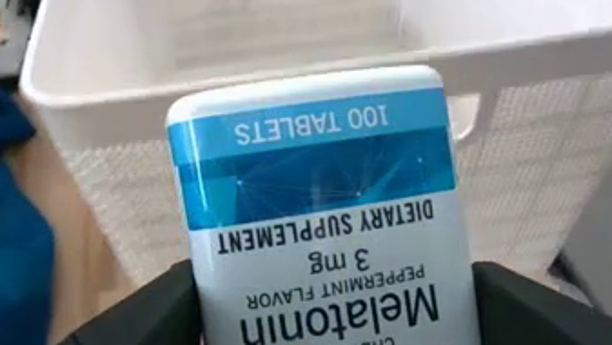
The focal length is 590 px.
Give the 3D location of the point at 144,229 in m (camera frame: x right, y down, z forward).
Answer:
(-0.077, 0.027, 0.278)

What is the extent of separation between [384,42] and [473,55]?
0.40 metres

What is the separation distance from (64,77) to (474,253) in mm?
244

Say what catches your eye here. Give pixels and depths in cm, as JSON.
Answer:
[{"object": "white carton", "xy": [592, 122], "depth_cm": 28.1}]

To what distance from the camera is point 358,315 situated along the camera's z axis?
0.09 m

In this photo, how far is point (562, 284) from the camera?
15.93 inches

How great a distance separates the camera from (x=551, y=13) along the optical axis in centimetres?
35.6

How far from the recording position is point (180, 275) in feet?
0.32

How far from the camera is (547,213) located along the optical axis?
0.33 m

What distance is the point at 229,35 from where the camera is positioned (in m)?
0.60

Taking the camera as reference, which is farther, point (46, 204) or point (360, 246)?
point (46, 204)

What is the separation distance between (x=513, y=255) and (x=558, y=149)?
0.09m

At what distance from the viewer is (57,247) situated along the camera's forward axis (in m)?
0.45

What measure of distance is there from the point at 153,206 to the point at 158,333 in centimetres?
19.6

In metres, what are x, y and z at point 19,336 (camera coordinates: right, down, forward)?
(-0.173, 0.099, 0.347)

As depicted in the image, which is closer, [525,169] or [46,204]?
[525,169]

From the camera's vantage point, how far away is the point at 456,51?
236mm

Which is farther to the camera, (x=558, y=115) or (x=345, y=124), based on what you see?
(x=558, y=115)
